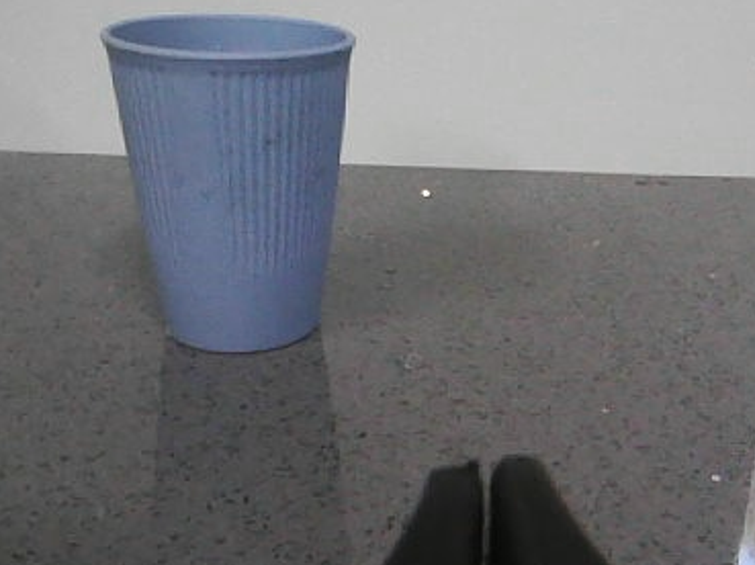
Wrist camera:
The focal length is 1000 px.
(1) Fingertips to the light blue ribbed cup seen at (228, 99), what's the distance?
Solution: 22.1 cm in a straight line.
